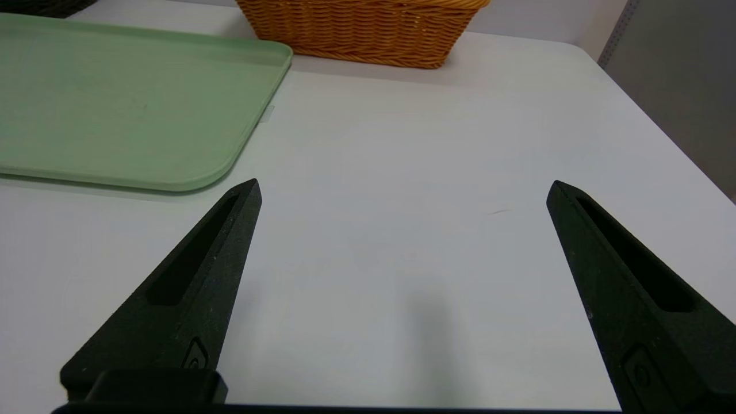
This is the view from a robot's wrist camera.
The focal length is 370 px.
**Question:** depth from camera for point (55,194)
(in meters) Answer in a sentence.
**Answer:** From the viewpoint of this photo, point (55,194) is 0.246 m away.

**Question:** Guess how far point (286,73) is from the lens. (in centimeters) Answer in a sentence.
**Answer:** Point (286,73) is at a depth of 41.0 cm.

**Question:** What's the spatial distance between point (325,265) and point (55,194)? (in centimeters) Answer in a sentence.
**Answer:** Between point (325,265) and point (55,194), the distance is 18.9 cm.

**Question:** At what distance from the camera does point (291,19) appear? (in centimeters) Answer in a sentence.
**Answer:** Measured from the camera, point (291,19) is 41.1 cm away.

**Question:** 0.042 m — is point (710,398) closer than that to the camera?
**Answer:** No.

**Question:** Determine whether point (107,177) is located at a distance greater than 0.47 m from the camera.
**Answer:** No.

